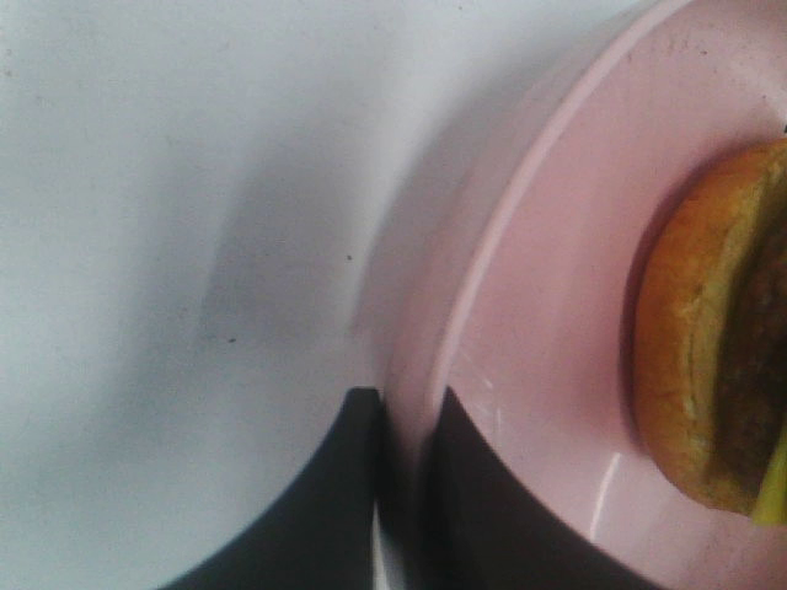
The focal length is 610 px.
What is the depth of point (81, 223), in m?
0.122
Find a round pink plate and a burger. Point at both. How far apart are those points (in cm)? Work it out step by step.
Round pink plate: at (529, 369), depth ≈ 14.4 cm
Burger: at (713, 344), depth ≈ 14.5 cm
Gap in the image plane ≈ 4.3 cm
Depth gap = 14.5 − 14.4 = 0.1 cm
Straight-line distance = √(gap in the image plane² + depth gap²) = √(4.3² + 0.1²) = 4.3 cm
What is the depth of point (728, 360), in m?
0.144
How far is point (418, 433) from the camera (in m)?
0.100
